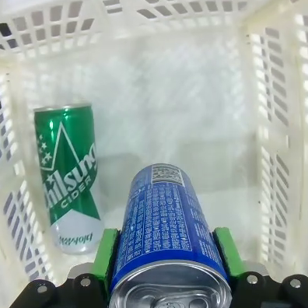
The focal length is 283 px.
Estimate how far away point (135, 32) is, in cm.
22.7
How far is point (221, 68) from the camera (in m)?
0.251
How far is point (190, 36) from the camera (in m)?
0.241
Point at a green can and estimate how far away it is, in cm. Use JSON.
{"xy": [68, 176], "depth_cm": 22.5}
